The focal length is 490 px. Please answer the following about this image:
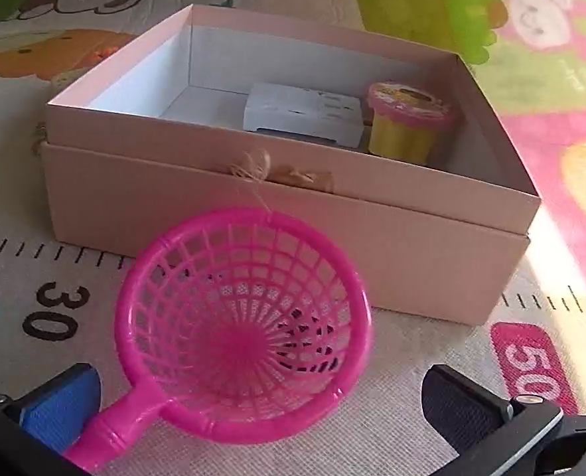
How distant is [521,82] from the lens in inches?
15.91

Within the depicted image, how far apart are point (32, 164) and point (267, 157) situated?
168mm

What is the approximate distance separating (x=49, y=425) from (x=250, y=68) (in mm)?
306

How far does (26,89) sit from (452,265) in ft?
1.085

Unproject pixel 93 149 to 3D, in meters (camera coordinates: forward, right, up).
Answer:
(0.180, -0.078, 0.035)

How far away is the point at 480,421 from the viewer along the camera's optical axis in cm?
9.7

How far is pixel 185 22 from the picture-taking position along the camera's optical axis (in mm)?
320

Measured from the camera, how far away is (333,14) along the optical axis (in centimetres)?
48.0

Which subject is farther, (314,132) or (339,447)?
(314,132)

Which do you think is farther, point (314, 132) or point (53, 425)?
point (314, 132)

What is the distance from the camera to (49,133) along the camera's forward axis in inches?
7.05

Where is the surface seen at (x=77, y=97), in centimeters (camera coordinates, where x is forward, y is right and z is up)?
(19.6, -9.3, 6.2)

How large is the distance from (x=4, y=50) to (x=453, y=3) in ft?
1.493

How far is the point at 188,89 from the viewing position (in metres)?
0.359

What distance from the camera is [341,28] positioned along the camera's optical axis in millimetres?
326

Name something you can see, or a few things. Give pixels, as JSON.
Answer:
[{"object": "pink plastic mesh strainer", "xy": [242, 325]}]

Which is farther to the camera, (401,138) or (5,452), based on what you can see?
(401,138)

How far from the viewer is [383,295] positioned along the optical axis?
0.673 feet
